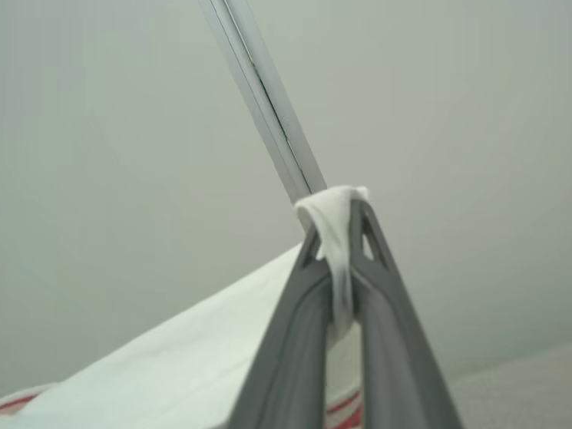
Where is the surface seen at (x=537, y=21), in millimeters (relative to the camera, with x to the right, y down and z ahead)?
(364, -284, 473)

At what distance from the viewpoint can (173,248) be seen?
67.8cm

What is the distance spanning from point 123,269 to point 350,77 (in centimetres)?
50.8

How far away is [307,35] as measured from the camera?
554 mm

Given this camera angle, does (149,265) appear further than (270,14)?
Yes

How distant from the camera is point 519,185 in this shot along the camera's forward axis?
536mm

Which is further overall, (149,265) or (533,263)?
(149,265)

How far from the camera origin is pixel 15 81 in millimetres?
668

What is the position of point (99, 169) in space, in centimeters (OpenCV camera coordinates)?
(-30.8, -7.7, 67.4)

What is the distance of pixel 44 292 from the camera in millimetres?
747

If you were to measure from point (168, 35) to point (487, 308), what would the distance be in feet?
2.263

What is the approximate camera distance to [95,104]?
2.133 feet

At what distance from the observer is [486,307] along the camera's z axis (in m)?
0.605

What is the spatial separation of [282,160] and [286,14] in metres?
0.222

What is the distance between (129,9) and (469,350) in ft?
2.629

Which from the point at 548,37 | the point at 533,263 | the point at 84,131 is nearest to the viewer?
the point at 548,37

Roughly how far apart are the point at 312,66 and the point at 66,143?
0.431 m

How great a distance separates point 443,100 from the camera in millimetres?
532

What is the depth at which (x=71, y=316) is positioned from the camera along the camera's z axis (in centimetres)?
74.7

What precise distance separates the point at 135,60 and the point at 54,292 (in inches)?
17.25

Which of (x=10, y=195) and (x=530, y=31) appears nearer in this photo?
(x=530, y=31)

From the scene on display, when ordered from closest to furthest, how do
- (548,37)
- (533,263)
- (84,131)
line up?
(548,37)
(533,263)
(84,131)

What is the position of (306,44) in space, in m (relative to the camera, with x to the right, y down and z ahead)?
(0.031, -0.260, 0.557)
